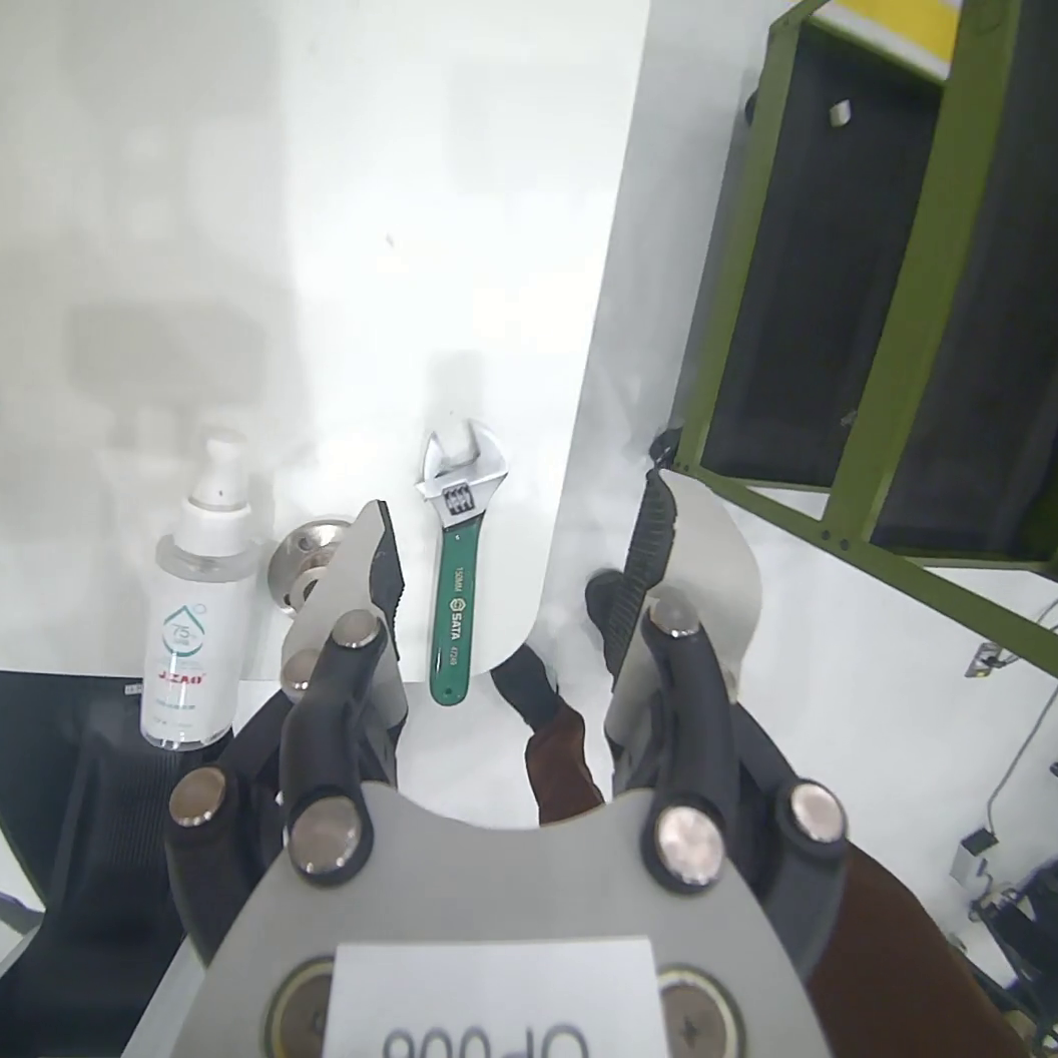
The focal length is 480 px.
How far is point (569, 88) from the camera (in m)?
0.183
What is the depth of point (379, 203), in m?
0.186
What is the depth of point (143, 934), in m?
0.501
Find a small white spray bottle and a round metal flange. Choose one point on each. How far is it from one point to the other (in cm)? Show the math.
Small white spray bottle: pixel (197, 622), depth ~ 19.3 cm
Round metal flange: pixel (302, 562), depth ~ 21.9 cm
Gap across the image ~ 3.9 cm
Depth gap = 21.9 - 19.3 = 2.6 cm
Distance = sqrt(gap across the image**2 + depth gap**2) = sqrt(3.9**2 + 2.6**2) = 4.7 cm
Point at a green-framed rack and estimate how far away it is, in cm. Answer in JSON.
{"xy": [798, 352], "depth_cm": 76.1}
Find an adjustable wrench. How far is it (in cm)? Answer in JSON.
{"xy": [457, 591], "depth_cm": 24.0}
